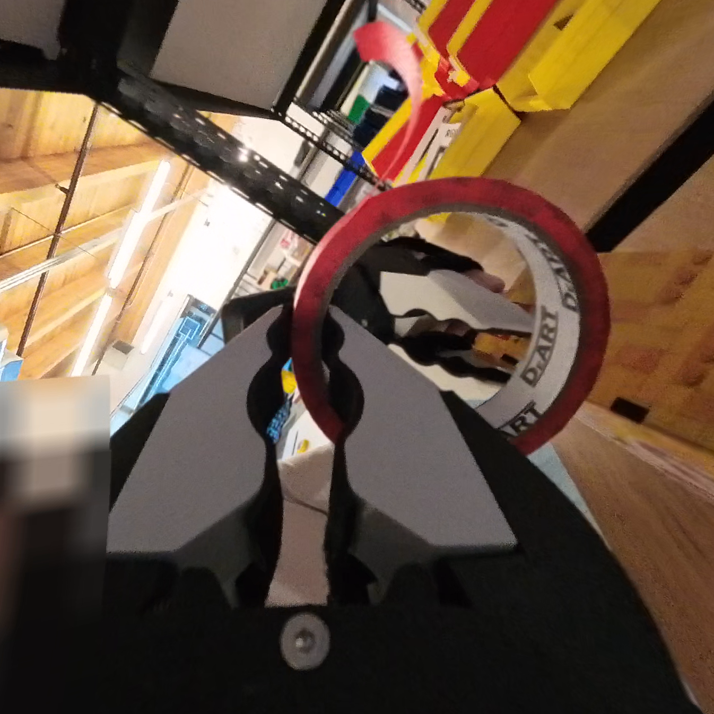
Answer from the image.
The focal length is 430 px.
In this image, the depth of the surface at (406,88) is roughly two hundred twenty-one centimetres.
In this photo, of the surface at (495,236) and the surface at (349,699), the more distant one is the surface at (495,236).
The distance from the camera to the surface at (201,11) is sixty-one centimetres.
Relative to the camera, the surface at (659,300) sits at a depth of fifteen centimetres.
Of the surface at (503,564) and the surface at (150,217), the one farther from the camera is the surface at (150,217).
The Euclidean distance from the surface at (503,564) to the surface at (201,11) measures eighty-three centimetres.
